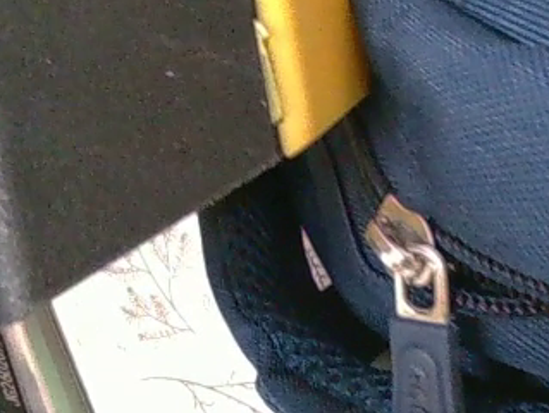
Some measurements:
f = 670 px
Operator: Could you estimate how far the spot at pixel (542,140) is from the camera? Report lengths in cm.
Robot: 7.2
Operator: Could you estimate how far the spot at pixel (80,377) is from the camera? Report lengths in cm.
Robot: 23.3
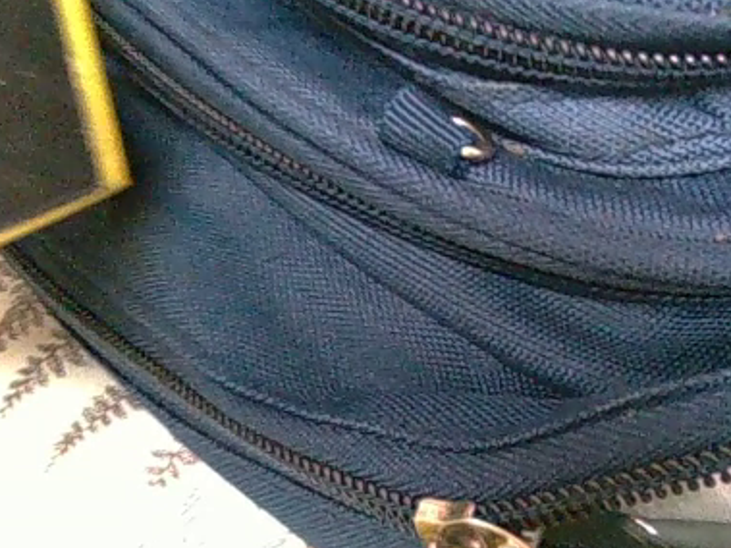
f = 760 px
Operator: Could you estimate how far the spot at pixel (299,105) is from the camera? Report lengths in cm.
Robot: 10.4
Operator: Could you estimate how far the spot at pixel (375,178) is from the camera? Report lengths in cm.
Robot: 10.2
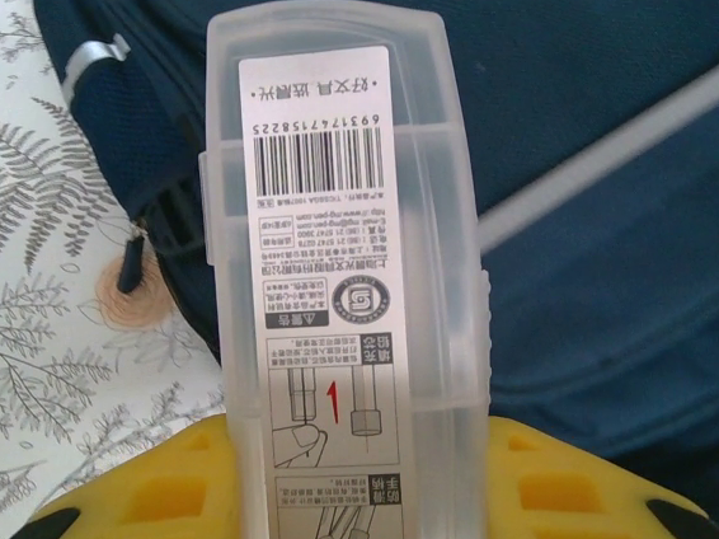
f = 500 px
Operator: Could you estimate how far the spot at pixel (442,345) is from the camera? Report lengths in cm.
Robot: 8.0
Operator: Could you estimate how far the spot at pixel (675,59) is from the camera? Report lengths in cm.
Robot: 18.1
